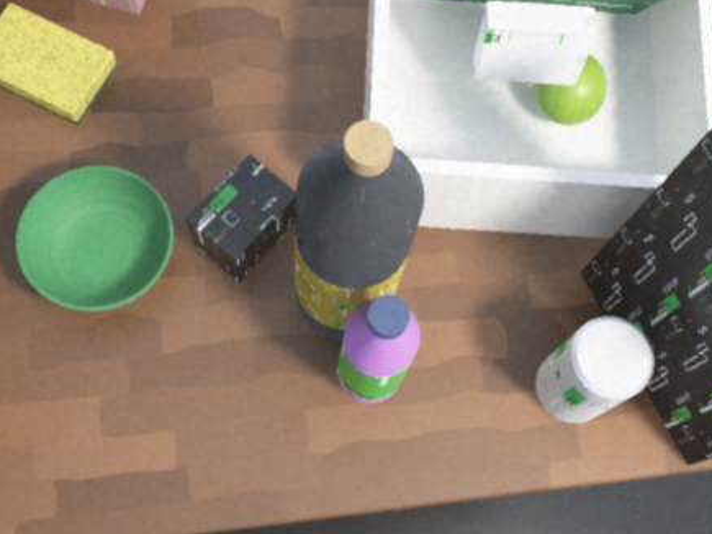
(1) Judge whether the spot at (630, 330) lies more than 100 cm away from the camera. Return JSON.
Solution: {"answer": false}
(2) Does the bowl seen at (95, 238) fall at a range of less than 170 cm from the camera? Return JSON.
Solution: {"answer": true}
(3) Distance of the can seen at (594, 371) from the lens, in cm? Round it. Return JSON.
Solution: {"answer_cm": 73}
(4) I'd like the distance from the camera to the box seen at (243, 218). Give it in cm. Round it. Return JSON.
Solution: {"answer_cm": 82}
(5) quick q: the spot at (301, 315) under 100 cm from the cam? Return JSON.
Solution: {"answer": true}
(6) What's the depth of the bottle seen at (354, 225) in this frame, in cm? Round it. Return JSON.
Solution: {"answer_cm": 62}
